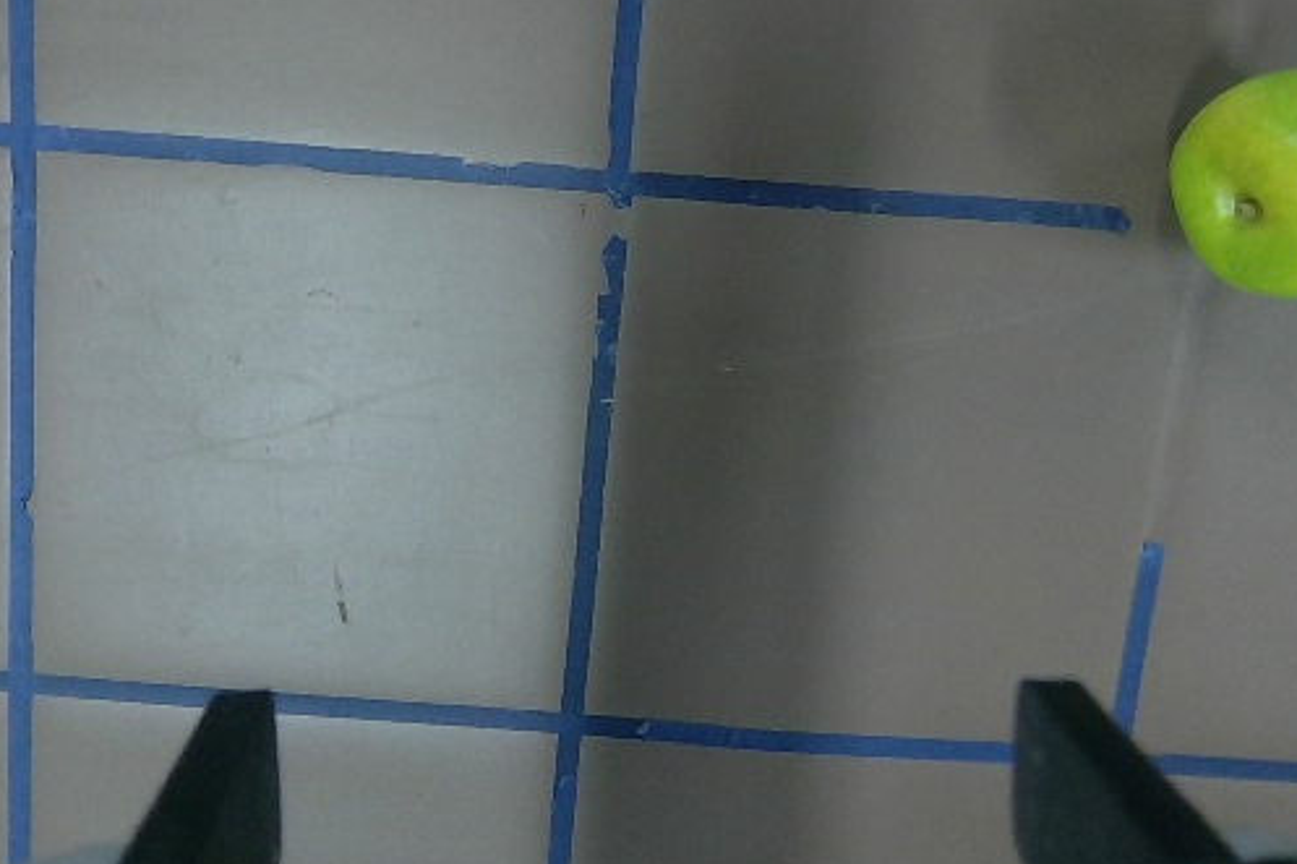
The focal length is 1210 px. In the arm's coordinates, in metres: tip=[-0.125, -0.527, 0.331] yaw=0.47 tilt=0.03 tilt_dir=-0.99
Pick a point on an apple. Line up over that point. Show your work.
Apple: pixel (1272, 165)
Going straight down, the gripper lands at: (578, 303)
Gap right in the picture ≈ 0.241 m
Gap up in the picture ≈ 0.053 m
Picture right, in the arm's axes = (cos(yaw), sin(yaw)) = (cos(0.47), sin(0.47)) = (0.892, 0.453)
Picture up, in the arm's axes = (-sin(yaw), cos(yaw)) = (-0.453, 0.892)
Move = gap right * picture right + gap up * picture up = 0.241 * (0.892, 0.453) + 0.053 * (-0.453, 0.892) = (0.191, 0.156) m
Target = tip + move = (-0.125, -0.527) + (0.191, 0.156) = (0.066, -0.371) m
Length of the move = sqrt(0.191^2 + 0.156^2) = 0.247 m
Lined up already (within 0.02 m)? 0.247 >= 0.02, so no
